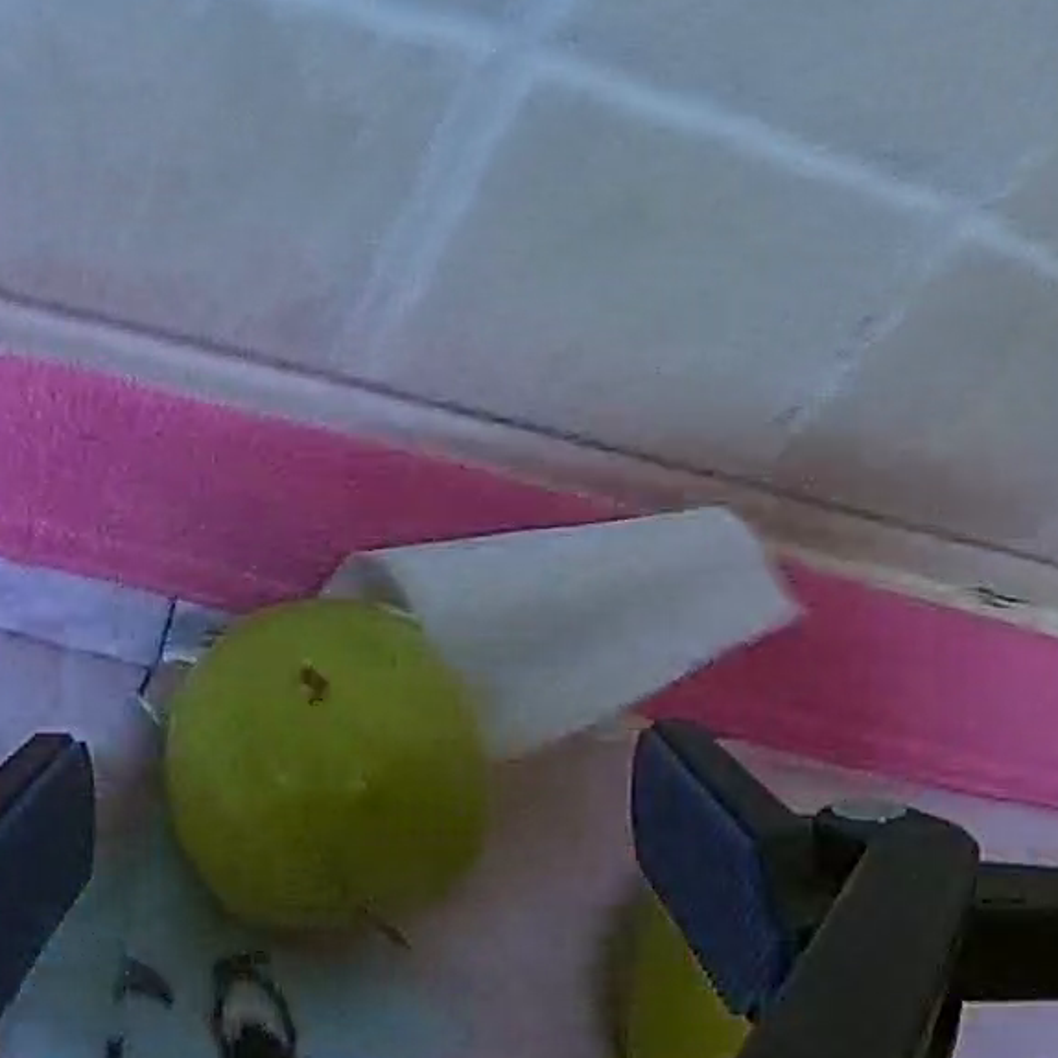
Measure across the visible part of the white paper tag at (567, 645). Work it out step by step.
Real size: about 3.3 cm
Endpoints: (552, 530), (579, 735)
Size in the image = sqrt((579 - 552)^2 + (735 - 530)^2) = 207 px
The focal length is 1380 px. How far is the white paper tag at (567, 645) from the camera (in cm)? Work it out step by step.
Distance from the camera = focal length * real size / size in the image = 1380 * 3.3 / 207 = 22.0 cm
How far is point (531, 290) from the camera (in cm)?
21.2
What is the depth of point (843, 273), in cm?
20.5
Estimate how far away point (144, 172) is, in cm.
19.6
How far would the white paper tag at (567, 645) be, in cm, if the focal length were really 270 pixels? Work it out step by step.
Distance from the camera = focal length * real size / size in the image = 270 * 3.3 / 207 = 4.3 cm
